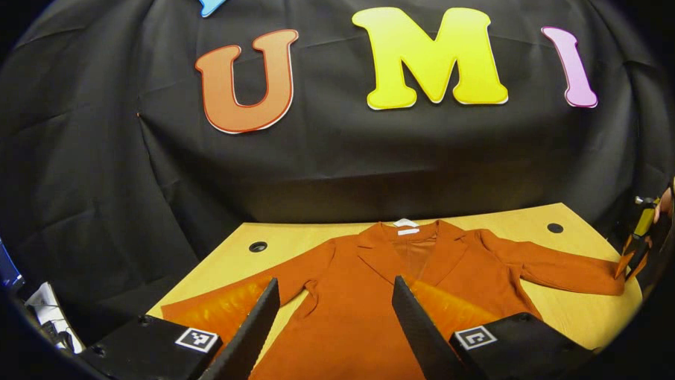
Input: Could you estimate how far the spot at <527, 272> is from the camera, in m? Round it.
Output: ~0.35 m.
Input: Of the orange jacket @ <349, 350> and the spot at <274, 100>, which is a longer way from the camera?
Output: The spot at <274, 100>.
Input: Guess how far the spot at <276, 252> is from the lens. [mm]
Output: ~591 mm.
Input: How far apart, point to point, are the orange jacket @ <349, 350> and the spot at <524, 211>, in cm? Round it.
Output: ~65 cm.
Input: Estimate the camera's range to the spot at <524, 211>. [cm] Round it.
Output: ~56 cm.
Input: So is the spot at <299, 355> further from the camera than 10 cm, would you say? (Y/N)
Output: Y.
